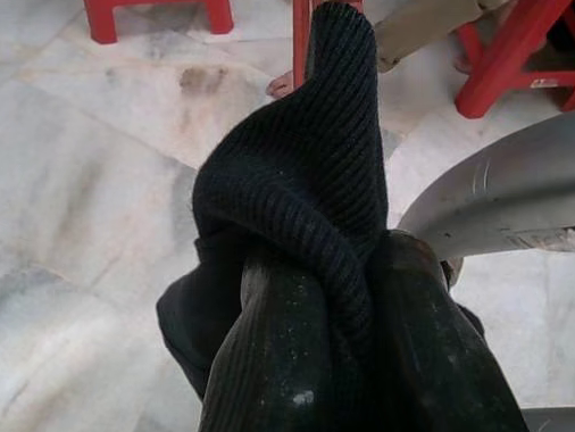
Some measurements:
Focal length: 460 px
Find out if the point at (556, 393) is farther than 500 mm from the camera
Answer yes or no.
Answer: yes
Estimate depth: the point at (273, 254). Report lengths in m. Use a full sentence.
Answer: The depth of the point at (273, 254) is 0.073 m.
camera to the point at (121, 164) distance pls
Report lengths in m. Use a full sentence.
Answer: The z-distance from the camera to the point at (121, 164) is 0.941 m.
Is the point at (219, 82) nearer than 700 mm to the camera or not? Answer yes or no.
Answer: no
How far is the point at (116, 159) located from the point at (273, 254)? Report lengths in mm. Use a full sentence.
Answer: Measured point to point, the point at (116, 159) and the point at (273, 254) are 943 mm apart.
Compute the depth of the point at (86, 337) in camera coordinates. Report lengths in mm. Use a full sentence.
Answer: The point at (86, 337) lies at roughly 804 mm from the camera.
